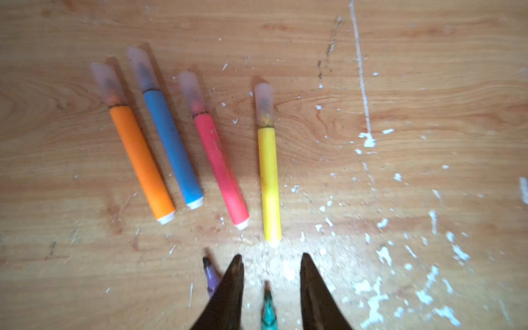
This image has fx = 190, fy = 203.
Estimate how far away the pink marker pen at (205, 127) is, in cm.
15.3
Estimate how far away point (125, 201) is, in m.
0.167
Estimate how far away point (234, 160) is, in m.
0.172
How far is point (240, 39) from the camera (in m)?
0.169
